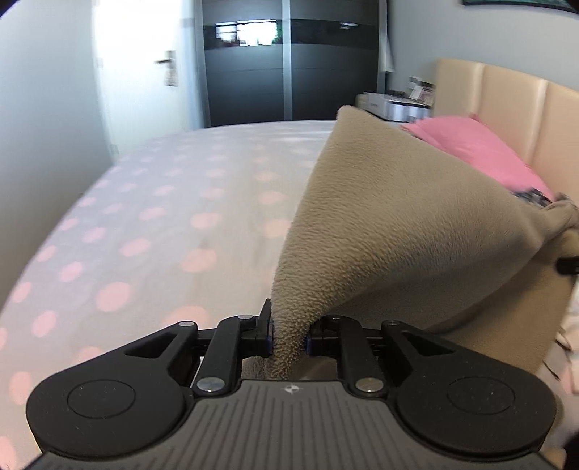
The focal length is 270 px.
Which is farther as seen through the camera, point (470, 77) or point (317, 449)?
point (470, 77)

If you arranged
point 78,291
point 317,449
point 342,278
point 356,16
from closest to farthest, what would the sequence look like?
1. point 317,449
2. point 342,278
3. point 78,291
4. point 356,16

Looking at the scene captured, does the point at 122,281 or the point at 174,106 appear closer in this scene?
the point at 122,281

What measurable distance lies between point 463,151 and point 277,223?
2.845 ft

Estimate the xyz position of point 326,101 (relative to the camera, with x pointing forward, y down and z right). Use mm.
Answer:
(2238, -1288, 328)

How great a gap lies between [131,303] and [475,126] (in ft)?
4.929

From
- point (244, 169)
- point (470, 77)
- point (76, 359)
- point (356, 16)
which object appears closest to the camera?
point (76, 359)

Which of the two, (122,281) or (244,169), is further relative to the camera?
(244,169)

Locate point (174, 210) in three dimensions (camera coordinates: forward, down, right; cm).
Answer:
(67.8, -8.3, -31.4)

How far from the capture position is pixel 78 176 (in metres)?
1.576

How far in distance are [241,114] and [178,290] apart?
85.52 inches

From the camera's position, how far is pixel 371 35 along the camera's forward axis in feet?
6.161

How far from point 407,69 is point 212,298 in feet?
7.947

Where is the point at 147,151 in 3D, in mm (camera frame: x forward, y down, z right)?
(1184, -459, -734)

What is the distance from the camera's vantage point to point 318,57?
1.984 metres

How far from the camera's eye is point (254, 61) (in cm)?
195.0

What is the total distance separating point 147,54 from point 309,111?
160.0 centimetres

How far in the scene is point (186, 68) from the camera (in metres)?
1.834

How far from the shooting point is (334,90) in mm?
2182

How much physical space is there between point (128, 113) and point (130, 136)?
0.758 ft

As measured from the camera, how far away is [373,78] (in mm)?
2144

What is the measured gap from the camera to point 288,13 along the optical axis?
5.593 ft

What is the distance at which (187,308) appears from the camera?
0.413m
